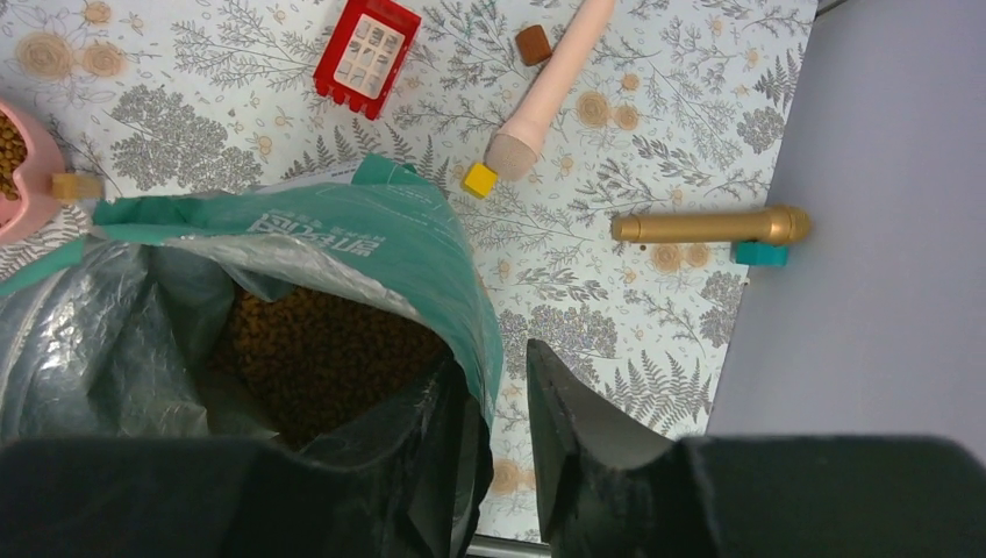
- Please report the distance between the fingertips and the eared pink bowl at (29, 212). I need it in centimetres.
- ~42.6 centimetres
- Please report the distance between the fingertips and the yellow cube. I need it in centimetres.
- ~36.1 centimetres
